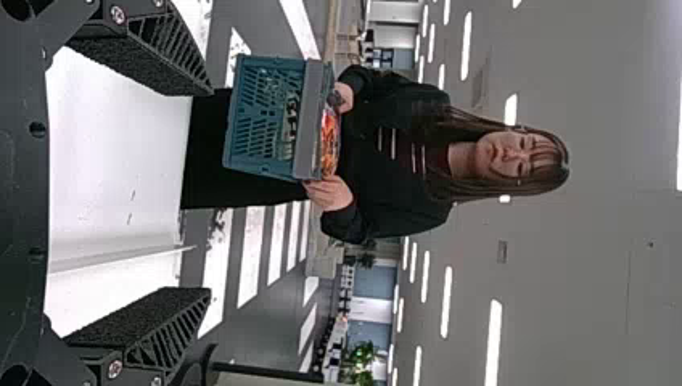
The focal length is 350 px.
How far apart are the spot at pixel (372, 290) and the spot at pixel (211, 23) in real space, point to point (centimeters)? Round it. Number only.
1449
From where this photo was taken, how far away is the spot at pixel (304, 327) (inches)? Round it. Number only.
278
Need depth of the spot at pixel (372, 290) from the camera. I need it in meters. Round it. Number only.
15.47
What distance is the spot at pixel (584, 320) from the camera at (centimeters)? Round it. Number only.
245
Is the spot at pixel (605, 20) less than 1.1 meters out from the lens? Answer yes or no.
no
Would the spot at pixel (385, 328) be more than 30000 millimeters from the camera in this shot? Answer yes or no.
no
